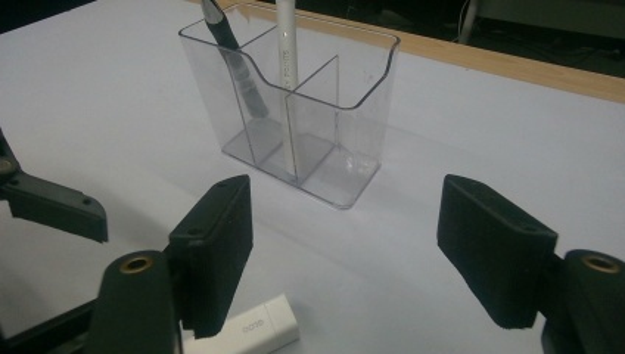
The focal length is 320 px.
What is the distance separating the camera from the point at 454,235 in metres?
0.089

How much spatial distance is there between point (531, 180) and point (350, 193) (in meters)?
0.144

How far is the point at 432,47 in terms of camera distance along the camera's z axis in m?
0.431

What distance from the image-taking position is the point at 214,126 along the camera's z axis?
0.252 m

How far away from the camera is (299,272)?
19.7 centimetres

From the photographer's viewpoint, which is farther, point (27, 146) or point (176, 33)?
point (176, 33)

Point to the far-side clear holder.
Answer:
(325,95)

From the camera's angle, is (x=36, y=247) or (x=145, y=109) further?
(x=145, y=109)

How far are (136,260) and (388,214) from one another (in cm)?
18.2

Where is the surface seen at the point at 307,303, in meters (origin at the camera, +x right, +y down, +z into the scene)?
(-0.003, 0.072, 0.183)

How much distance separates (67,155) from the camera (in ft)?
0.914

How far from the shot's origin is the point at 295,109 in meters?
0.185

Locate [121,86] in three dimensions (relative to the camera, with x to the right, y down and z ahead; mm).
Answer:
(-213, -101, 355)

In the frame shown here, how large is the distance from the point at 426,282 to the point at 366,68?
0.139 meters

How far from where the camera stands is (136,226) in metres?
0.224

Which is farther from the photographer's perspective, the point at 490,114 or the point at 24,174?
the point at 490,114

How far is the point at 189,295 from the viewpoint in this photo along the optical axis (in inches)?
2.64

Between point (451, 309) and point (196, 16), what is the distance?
1.674 ft
